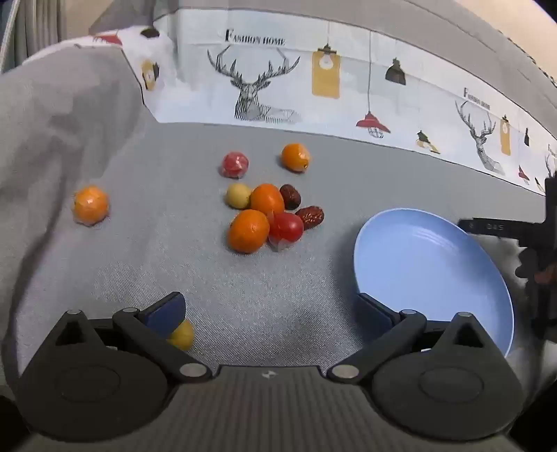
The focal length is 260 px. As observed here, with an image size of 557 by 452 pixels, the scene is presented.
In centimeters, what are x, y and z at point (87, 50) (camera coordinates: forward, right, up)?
(22.2, -25.6, 25.3)

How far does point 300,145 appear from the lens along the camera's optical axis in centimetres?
32.7

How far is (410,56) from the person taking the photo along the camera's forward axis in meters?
0.439

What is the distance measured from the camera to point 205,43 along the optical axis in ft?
1.378

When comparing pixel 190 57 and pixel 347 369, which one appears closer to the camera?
pixel 347 369

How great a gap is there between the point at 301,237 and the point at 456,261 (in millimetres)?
189

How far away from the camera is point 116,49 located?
0.854 ft

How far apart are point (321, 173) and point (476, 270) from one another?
0.238 meters

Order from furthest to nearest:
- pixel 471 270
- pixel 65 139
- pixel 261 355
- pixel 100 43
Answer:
pixel 100 43 > pixel 471 270 > pixel 65 139 > pixel 261 355

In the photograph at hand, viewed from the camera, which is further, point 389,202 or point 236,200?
point 389,202

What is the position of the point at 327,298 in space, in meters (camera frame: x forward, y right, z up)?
(0.207, 0.047, -0.055)

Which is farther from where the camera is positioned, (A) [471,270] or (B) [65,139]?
(A) [471,270]

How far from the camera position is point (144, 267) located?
0.202 meters

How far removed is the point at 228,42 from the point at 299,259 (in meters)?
0.471

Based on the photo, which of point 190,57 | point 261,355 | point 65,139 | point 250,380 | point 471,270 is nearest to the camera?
point 250,380

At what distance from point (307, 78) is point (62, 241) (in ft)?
1.661

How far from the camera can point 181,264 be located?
21.1 centimetres

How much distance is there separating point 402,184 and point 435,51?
0.439 metres

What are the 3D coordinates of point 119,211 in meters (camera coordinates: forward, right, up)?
(0.243, -0.162, 0.022)

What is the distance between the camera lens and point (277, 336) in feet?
0.586

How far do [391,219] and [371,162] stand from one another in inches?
6.43

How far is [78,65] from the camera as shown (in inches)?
7.82

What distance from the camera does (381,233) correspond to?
0.250 meters
